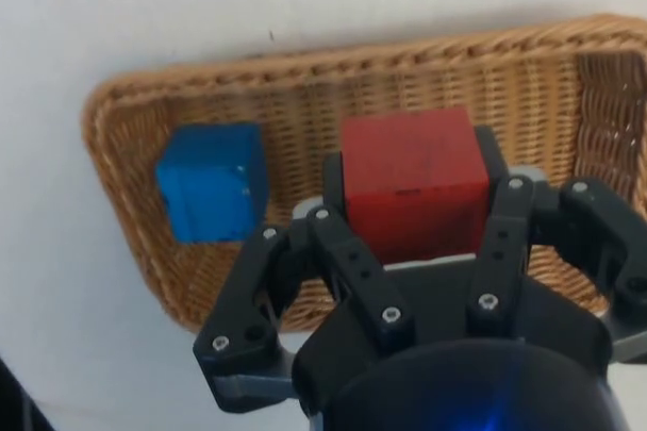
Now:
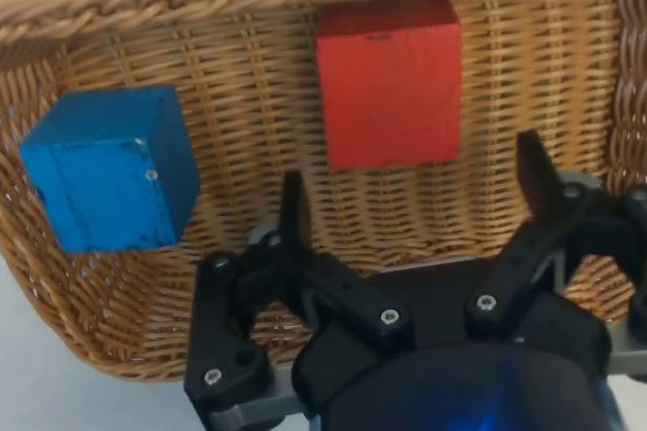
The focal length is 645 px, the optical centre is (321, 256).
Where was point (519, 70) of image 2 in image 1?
[507, 115]
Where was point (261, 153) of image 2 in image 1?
[313, 170]
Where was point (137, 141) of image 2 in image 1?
[239, 168]
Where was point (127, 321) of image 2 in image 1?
[206, 293]
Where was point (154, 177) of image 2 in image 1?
[247, 192]
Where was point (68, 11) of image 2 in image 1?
[198, 80]
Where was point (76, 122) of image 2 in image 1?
[189, 150]
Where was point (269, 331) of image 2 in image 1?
[314, 302]
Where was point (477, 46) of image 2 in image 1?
[475, 98]
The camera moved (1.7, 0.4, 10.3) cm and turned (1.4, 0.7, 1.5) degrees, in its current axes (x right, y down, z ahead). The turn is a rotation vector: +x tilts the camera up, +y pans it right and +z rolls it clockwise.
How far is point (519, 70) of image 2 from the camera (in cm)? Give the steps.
Same point in image 1: (507, 115)
Lens distortion: small
With the camera's turn undone = (507, 115) rotated by (-1.4, -0.7, -1.5) degrees = (494, 127)
Parallax in y = 127 - 70 = 57 px
Pixels from centre = 127 - 256 = -129 px
Depth = (focal length · move down - pixels from centre · move ahead) / parallax = (645 · 0.4 - (-129) · 10.3) / 57 = (258 - (-1328.7)) / 57 = 1586.7 / 57 = 27.8 cm
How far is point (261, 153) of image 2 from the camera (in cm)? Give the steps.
Same point in image 1: (313, 170)
Lens distortion: small
With the camera's turn undone = (313, 170) rotated by (-1.4, -0.7, -1.5) degrees = (303, 186)
Parallax in x = 303 - 261 = 42 px
Pixels from centre = 303 - 321 = -18 px
Depth = (focal length · move right - pixels from centre · move ahead) / parallax = (645 · 1.7 - (-18) · 10.3) / 42 = (1096.5 - (-185.4)) / 42 = 1281.9 / 42 = 30.5 cm
